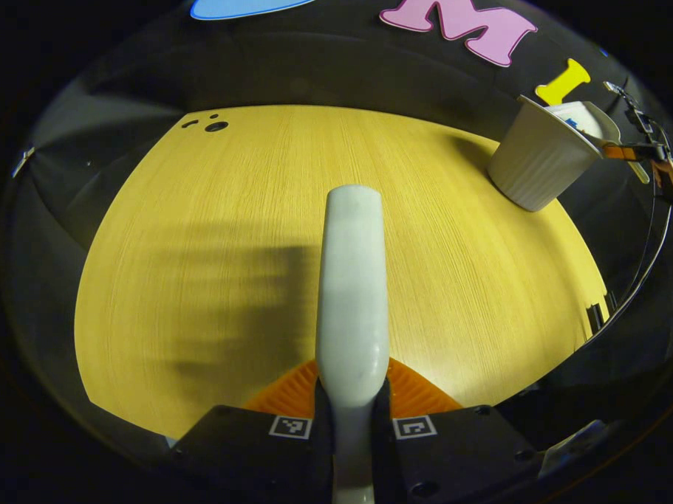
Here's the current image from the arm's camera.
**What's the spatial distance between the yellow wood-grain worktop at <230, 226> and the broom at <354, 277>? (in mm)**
around 224 mm

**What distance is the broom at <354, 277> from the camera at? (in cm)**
around 11.6 cm

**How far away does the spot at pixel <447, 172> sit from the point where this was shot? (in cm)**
around 41.2 cm

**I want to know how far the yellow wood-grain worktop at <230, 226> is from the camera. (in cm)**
around 27.9 cm

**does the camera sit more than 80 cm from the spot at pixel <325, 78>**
nope

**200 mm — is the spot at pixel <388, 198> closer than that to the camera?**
nope

